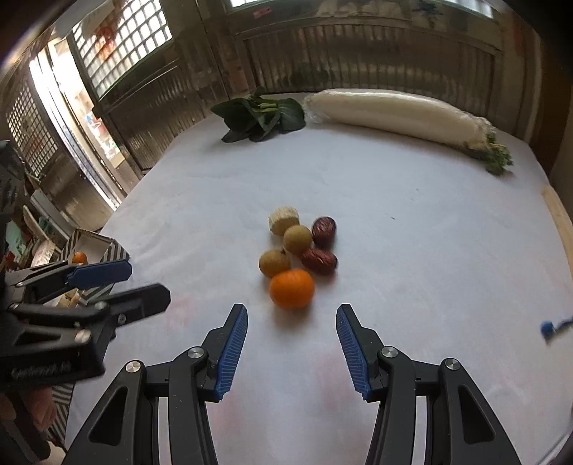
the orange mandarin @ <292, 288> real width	1.2 inches
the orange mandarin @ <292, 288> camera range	5.7 inches
